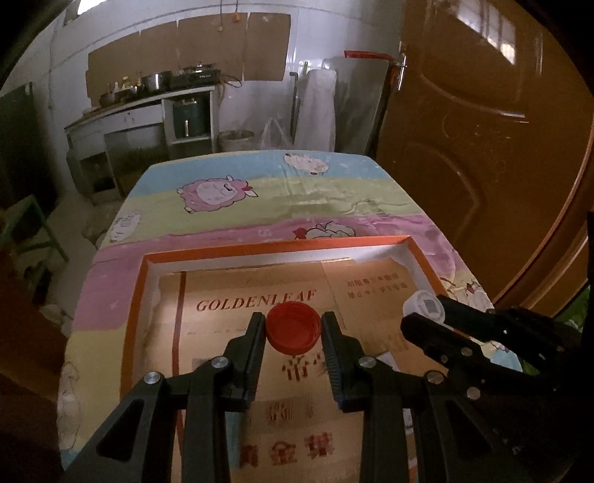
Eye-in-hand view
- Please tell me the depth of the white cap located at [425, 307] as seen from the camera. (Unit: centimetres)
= 12.6
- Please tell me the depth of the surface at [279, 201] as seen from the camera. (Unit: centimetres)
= 32.5
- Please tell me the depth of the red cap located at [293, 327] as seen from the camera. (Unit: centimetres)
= 11.8
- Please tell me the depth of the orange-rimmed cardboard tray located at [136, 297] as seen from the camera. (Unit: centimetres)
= 16.4
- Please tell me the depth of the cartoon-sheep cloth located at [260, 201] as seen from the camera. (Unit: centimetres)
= 32.3
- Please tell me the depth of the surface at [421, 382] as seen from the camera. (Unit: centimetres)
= 6.6
